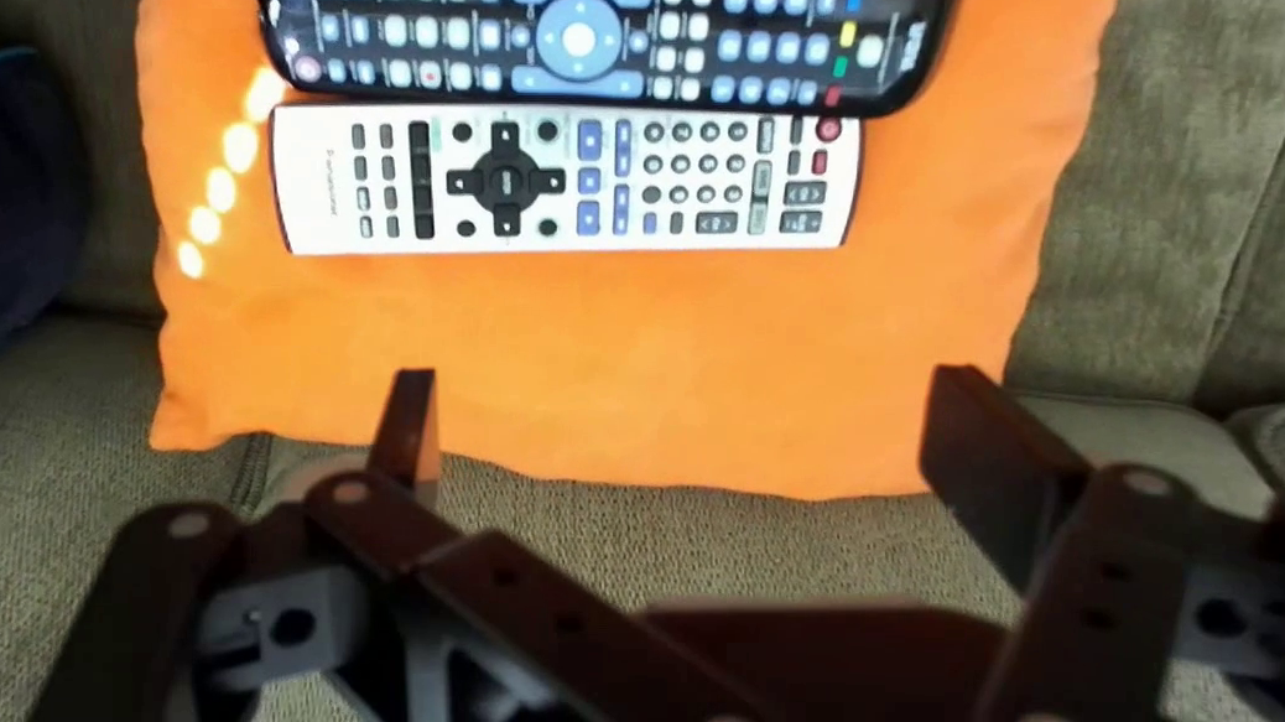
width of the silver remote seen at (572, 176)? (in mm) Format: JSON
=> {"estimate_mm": 51}
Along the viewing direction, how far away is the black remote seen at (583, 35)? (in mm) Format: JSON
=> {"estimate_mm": 279}
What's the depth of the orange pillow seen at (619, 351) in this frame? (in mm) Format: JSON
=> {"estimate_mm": 347}
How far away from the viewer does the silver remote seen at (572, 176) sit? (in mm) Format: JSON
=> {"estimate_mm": 309}
